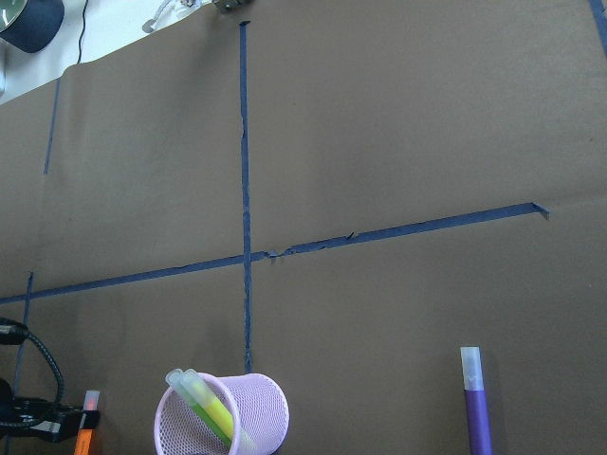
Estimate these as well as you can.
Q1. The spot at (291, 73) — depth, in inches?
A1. 22.1

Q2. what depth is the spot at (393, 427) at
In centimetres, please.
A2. 40.1

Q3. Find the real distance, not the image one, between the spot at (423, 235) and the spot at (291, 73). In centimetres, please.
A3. 27.5

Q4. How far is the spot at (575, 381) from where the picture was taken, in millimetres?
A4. 350

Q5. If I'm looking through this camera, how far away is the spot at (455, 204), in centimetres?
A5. 42.9

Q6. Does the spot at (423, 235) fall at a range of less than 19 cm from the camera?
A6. No

